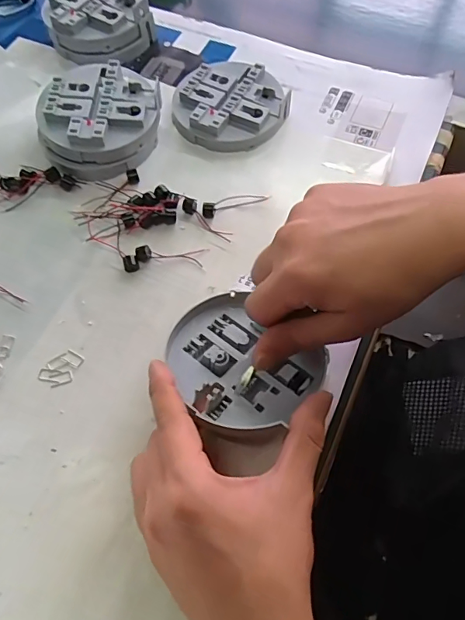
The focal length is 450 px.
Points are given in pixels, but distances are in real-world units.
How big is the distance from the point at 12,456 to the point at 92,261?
155 mm

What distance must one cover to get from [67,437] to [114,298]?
108mm

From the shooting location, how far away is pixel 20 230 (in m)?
0.38

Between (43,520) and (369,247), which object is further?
(43,520)

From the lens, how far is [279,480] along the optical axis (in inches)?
9.25

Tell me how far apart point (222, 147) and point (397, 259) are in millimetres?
234

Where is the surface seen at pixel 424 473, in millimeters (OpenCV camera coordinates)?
(161, 138, 377)

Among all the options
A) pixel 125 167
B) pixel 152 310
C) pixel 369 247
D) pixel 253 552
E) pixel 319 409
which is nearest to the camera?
pixel 253 552

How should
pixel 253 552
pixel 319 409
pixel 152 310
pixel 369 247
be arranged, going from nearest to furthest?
pixel 253 552
pixel 369 247
pixel 319 409
pixel 152 310

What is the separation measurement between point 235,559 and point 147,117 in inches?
13.52

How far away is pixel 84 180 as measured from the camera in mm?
398

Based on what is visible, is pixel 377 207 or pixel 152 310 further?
pixel 152 310

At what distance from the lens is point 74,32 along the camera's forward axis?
439 millimetres

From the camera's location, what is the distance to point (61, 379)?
32.1cm

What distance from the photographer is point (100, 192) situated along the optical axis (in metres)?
0.39

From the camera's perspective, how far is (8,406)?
0.31 meters

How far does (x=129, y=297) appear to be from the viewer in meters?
0.35

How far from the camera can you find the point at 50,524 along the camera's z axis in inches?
11.03

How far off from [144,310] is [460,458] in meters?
0.29

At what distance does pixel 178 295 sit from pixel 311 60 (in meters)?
0.29

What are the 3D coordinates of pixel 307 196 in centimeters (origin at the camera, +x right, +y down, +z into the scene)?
(4.5, -6.8, 27.1)

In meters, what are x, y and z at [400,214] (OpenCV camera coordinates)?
(0.088, -0.050, 0.237)

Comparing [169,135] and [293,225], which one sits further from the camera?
[169,135]
